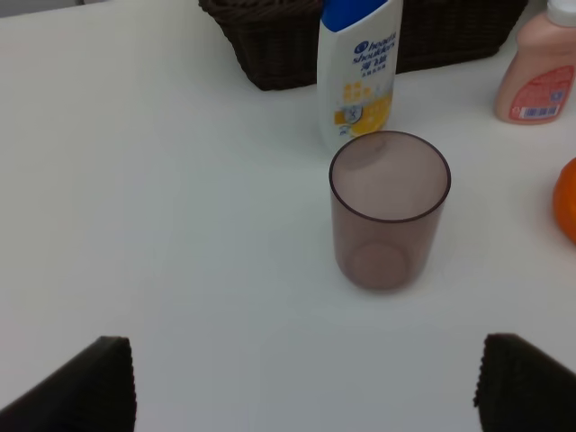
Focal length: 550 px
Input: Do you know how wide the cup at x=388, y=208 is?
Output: About 67 mm
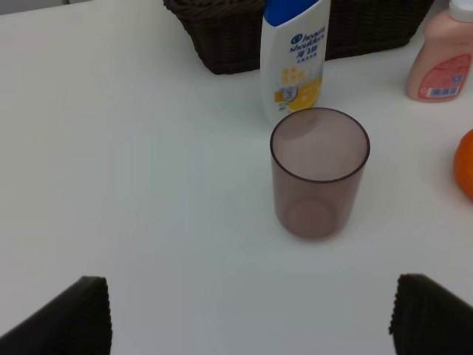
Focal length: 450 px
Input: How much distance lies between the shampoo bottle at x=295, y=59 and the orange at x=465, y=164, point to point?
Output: About 172 mm
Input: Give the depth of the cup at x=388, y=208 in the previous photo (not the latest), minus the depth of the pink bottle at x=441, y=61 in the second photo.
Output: -66 mm
